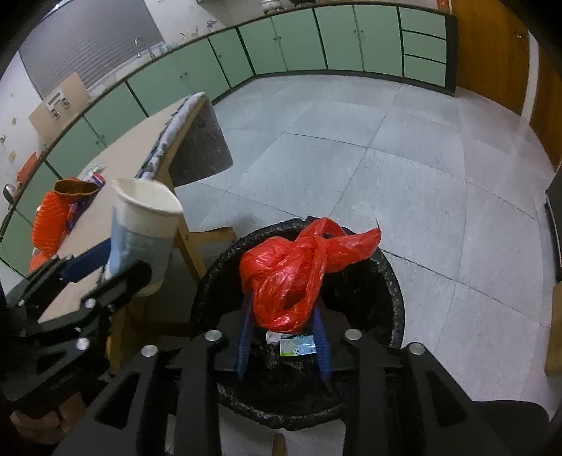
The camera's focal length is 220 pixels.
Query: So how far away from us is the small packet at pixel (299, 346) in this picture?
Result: approx. 16.1 inches
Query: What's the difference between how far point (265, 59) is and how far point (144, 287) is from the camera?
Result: approx. 65.6 inches
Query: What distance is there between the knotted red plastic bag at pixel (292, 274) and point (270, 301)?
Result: approx. 0.7 inches
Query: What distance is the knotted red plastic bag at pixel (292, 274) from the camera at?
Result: approx. 4.2 inches
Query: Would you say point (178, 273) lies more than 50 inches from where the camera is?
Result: no
